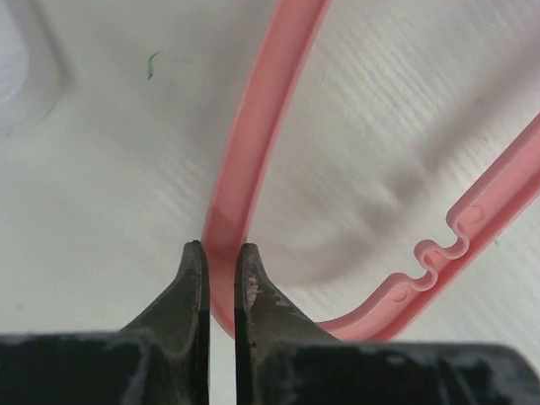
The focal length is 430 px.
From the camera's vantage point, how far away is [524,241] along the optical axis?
6.82 inches

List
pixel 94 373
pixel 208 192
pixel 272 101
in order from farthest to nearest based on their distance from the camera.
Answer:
pixel 208 192 → pixel 272 101 → pixel 94 373

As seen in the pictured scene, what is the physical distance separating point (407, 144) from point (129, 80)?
0.340 feet

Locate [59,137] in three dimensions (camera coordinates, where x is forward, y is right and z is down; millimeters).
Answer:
(155, -80, -25)

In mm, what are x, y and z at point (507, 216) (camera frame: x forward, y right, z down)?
(151, 80, 5)

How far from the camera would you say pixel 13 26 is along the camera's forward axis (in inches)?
4.98

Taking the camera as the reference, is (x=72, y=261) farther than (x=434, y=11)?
Yes

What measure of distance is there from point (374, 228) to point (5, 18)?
0.484 ft

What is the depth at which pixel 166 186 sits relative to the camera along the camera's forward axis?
16.3 centimetres

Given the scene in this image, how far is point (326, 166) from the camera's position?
0.531 ft

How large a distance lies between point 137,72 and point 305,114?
0.06 meters

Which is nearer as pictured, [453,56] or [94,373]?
[94,373]

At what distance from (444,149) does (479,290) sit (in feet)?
0.20

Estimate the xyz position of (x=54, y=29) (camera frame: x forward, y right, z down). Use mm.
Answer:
(143, -76, -62)

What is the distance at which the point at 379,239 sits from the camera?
0.17m

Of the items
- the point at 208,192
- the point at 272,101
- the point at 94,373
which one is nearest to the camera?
the point at 94,373

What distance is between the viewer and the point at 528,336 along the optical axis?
7.36 inches

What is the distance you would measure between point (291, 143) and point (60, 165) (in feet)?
0.29

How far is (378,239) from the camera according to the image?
172mm

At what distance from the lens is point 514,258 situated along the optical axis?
0.576 ft

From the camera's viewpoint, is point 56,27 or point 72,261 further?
point 72,261

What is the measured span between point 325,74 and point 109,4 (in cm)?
7.9

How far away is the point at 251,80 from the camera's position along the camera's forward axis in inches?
5.48
